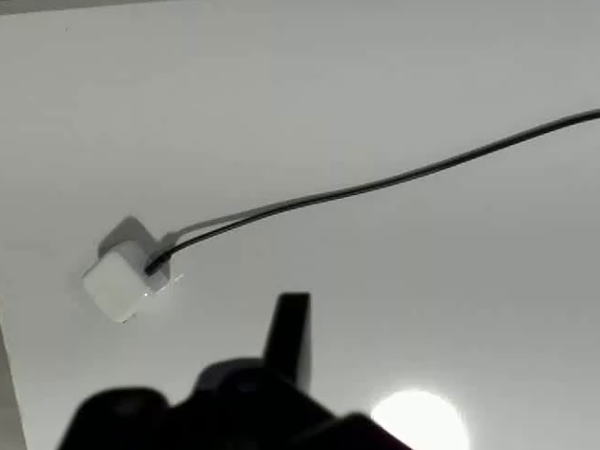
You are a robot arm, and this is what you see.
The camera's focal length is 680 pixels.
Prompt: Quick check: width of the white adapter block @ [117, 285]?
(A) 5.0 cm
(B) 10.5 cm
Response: (A)

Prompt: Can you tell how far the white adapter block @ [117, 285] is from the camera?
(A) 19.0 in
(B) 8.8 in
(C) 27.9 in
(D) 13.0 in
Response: (A)

